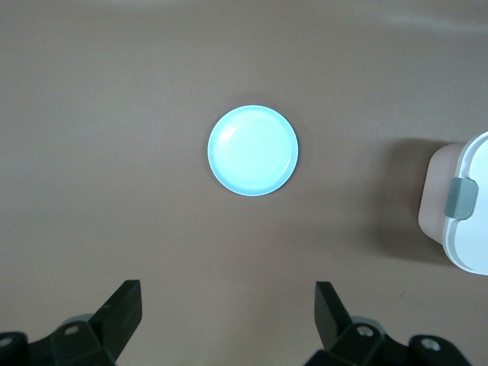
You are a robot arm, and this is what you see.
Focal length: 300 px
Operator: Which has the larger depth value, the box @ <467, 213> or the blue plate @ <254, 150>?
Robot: The blue plate.
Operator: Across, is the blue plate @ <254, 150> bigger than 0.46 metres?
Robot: No.
